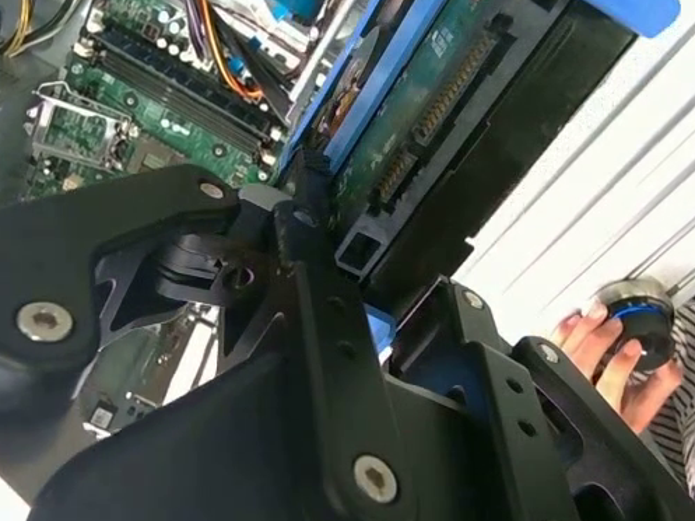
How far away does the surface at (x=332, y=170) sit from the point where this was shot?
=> 0.156m
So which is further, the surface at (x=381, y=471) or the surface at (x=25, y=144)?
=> the surface at (x=25, y=144)
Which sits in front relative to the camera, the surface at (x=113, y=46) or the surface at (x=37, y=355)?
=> the surface at (x=37, y=355)
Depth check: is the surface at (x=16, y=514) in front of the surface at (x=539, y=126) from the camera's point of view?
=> yes
